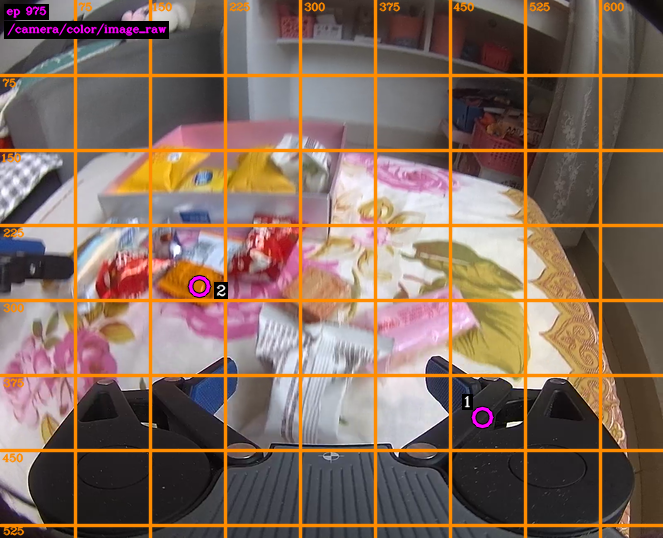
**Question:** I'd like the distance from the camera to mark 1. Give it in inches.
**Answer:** 2.6

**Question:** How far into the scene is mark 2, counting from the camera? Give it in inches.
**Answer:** 8.6

